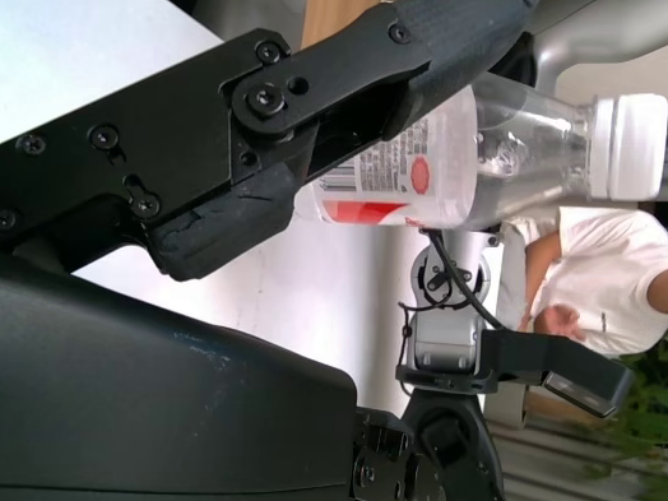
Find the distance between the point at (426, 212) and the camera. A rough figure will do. 17cm
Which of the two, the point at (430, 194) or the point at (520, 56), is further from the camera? the point at (520, 56)
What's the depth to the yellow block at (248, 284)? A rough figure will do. not in this picture
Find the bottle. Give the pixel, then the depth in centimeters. (516, 145), 16cm
